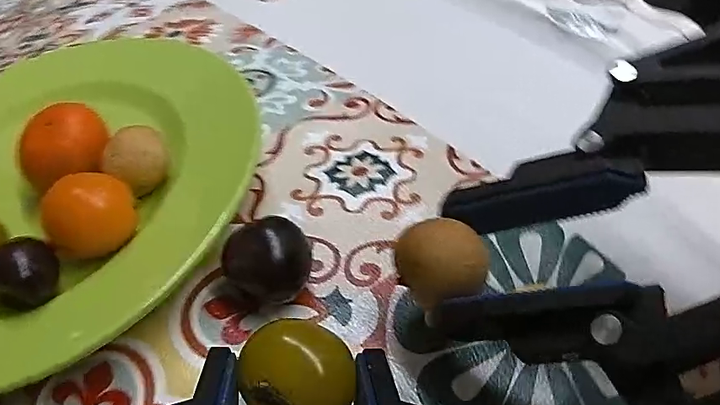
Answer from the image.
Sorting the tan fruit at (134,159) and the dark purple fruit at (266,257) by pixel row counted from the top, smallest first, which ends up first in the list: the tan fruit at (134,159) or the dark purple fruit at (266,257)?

The tan fruit.

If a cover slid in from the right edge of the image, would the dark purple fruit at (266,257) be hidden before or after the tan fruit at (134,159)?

Before.

